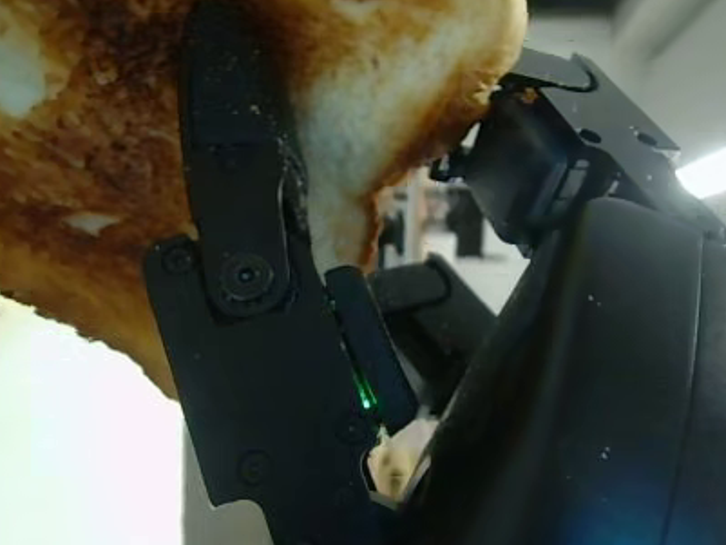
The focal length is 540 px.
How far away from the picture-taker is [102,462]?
404mm

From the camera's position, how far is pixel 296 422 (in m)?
0.073

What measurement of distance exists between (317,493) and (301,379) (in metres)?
0.015

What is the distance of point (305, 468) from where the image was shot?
71 millimetres

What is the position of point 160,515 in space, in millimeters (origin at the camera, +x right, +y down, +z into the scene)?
(-178, 214, 481)

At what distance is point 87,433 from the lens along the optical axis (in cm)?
38.8

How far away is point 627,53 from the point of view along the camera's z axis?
158.02 inches

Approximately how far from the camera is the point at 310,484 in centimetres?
7.0

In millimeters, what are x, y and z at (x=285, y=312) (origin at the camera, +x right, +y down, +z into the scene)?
(-11, 6, 79)

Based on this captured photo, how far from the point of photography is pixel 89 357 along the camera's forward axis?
15.43 inches

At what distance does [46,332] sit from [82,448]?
0.292ft

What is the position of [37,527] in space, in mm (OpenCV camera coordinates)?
(-200, 158, 341)

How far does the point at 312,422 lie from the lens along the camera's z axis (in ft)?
0.238

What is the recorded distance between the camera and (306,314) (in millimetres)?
78
